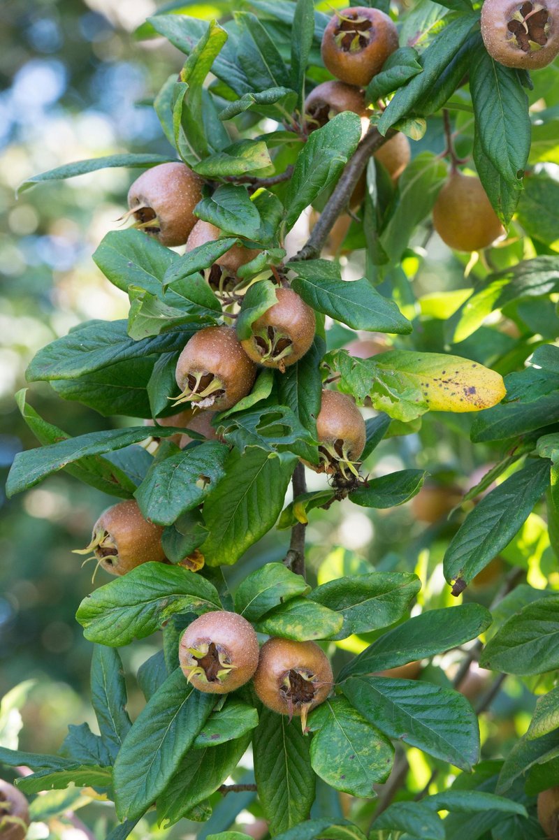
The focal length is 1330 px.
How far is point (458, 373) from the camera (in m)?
0.673
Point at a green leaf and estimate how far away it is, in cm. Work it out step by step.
Position in the image: (71, 453)
Endpoints: (8, 476), (179, 429)
Apparent size = √((179 − 8)² + (476 − 429)²) = 177 px
Real size ≈ 8.9 cm
Distance from the camera = focal length × real size / apparent size = 1330 × 8.9 / 177 = 66.9 cm
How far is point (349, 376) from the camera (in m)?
0.676
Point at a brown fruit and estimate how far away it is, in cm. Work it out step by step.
Position in the image: (292, 677)
Endpoints: (270, 639), (311, 708)
Apparent size = √((311 − 270)² + (708 − 639)²) = 80 px
Real size ≈ 4.0 cm
Distance from the camera = focal length × real size / apparent size = 1330 × 4.0 / 80 = 66.5 cm
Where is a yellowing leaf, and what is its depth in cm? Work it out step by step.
Position in the image: (447, 381)
Endpoints: (375, 357), (501, 397)
Apparent size = √((501 − 375)² + (397 − 357)²) = 132 px
Real size ≈ 6.7 cm
Distance from the camera = focal length × real size / apparent size = 1330 × 6.7 / 132 = 67.5 cm
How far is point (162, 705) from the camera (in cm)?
65.5
